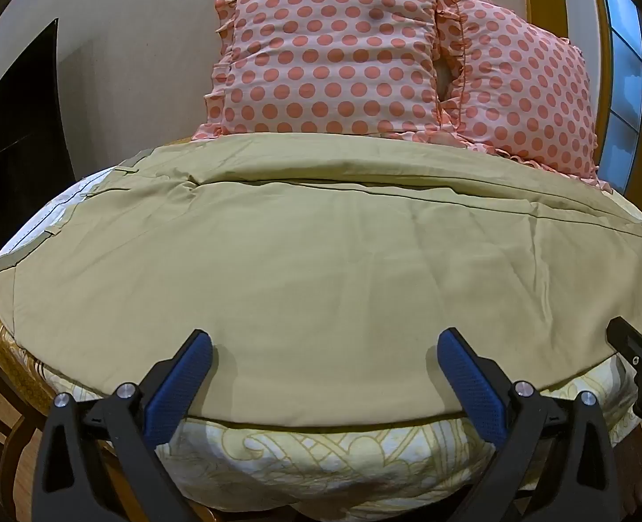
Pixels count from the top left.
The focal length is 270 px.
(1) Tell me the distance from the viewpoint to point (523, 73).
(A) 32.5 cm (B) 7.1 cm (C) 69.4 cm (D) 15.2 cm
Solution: (A)
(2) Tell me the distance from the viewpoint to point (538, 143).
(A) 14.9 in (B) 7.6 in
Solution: (A)
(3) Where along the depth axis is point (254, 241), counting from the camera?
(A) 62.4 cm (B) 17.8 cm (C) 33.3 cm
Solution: (B)
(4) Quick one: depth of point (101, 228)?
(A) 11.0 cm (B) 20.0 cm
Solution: (B)
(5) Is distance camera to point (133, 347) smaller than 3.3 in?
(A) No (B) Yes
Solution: (A)
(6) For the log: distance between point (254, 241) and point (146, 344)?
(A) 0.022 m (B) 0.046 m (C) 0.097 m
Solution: (C)
